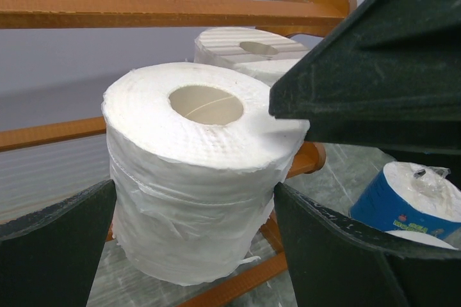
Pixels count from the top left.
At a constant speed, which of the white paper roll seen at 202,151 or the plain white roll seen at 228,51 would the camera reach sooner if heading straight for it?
The white paper roll
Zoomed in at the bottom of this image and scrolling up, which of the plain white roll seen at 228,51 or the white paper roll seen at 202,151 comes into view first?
The white paper roll
